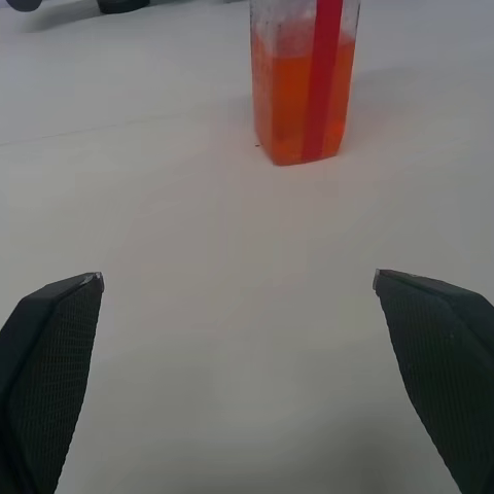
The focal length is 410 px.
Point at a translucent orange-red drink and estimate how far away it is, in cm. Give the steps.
Pixel: (301, 102)
Opposite edges: (252, 82), (350, 82)
Apparent size = 350 - 252 = 98 px
Physical size ≈ 5.0 cm
Depth = focal length · physical size / apparent size = 410 · 5.0 / 98 = 20.9 cm
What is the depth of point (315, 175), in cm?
22.2
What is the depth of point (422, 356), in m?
0.082
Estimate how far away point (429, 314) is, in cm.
7.9
